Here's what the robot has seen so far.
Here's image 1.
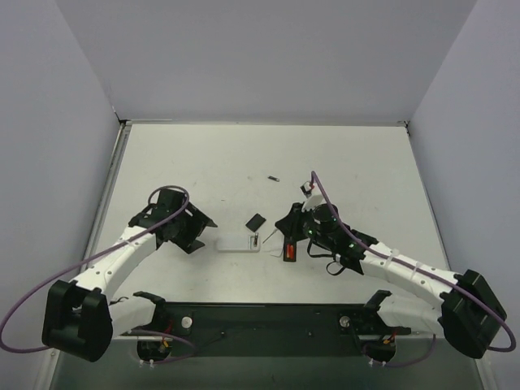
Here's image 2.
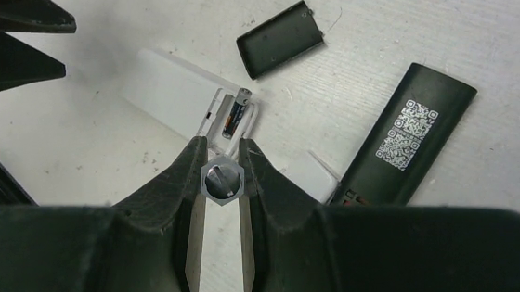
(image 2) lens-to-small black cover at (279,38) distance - 283 millimeters.
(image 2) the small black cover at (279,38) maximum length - 62 millimeters.
